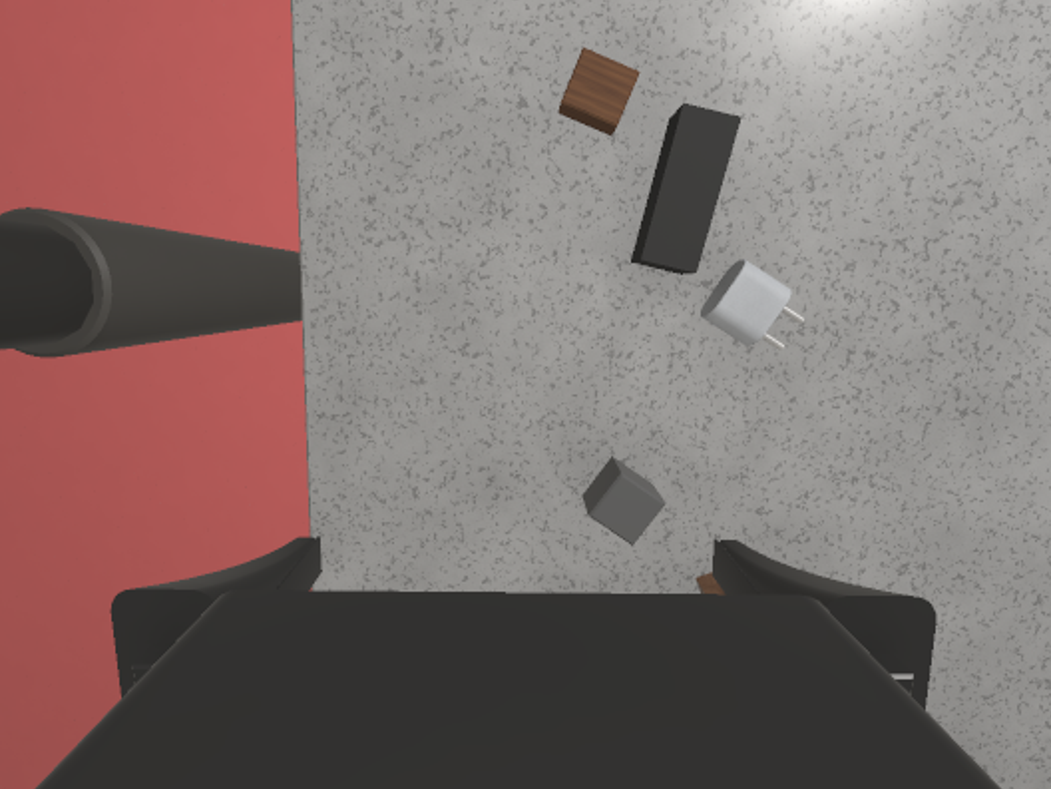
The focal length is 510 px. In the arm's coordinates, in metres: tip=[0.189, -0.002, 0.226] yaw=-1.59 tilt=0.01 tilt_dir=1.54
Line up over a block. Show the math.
Block: at (622, 501)
Where the gripper would land: (516, 397)
Gap right in the image ≈ 0.062 m
Gap up in the image ≈ -0.055 m
Image right, in the arm's axes = (cos(yaw), sin(yaw)) = (cos(-1.59), sin(-1.59)) = (-0.019, -1.000)
Image up, in the arm's axes = (-sin(yaw), cos(yaw)) = (1.000, -0.019)
Move = gap right × image right + gap up × image up = 0.062 × (-0.019, -1.000) + (-0.055) × (1.000, -0.019) = (-0.056, -0.061) m
Target = tip + move = (0.189, -0.002) + (-0.056, -0.061) = (0.133, -0.063) m
Distance to move = √((-0.056)² + (-0.061)²) = 0.083 m
Lined up before the move (within 0.02 m)? 0.083 ≥ 0.02, so no
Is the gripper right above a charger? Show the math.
Charger: at (749, 303)
Where the gripper would land: (516, 397)
Gap right in the image ≈ 0.134 m
Gap up in the image ≈ 0.061 m
Image right, in the arm's axes = (cos(yaw), sin(yaw)) = (cos(-1.59), sin(-1.59)) = (-0.019, -1.000)
Image up, in the arm's axes = (-sin(yaw), cos(yaw)) = (1.000, -0.019)
Move = gap right × image right + gap up × image up = 0.134 × (-0.019, -1.000) + 0.061 × (1.000, -0.019) = (0.058, -0.135) m
Target = tip + move = (0.189, -0.002) + (0.058, -0.135) = (0.247, -0.137) m
Distance to move = √(0.058² + (-0.135)²) = 0.147 m
Lined up (within 0.02 m)? 0.147 ≥ 0.02, so no
